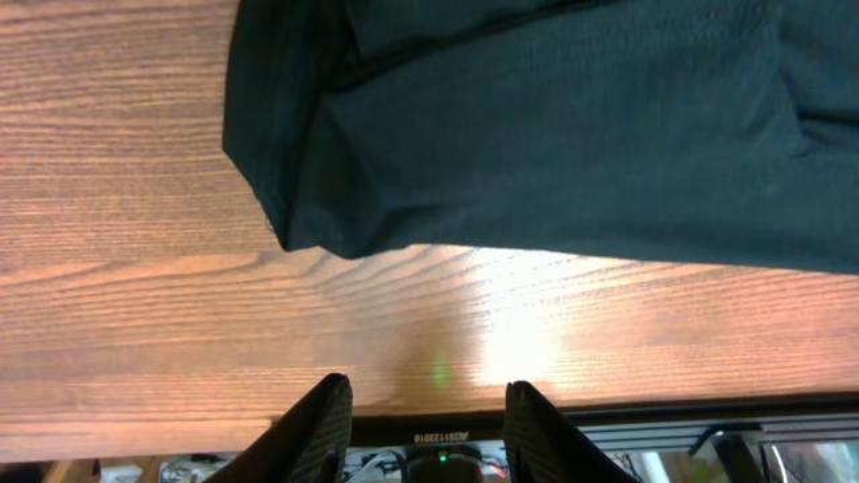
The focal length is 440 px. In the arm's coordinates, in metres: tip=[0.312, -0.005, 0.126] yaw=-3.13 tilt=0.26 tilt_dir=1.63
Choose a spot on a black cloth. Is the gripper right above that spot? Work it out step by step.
Black cloth: pixel (612, 128)
Going straight down, the gripper lands at: (426, 120)
Gap right in the image ≈ 0.086 m
Gap up in the image ≈ -0.004 m
Image right, in the arm's axes = (cos(yaw), sin(yaw)) = (cos(-3.13), sin(-3.13)) = (-1.000, -0.012)
Image up, in the arm's axes = (-sin(yaw), cos(yaw)) = (0.012, -1.000)
Move = gap right × image right + gap up × image up = 0.086 × (-1.000, -0.012) + (-0.004) × (0.012, -1.000) = (-0.086, 0.003) m
Goal = tip + move = (0.312, -0.005) + (-0.086, 0.003) = (0.226, -0.002) m
Length of the move = √((-0.086)² + 0.003²) = 0.086 m
Lined up (within 0.02 m)? 0.086 ≥ 0.02, so no
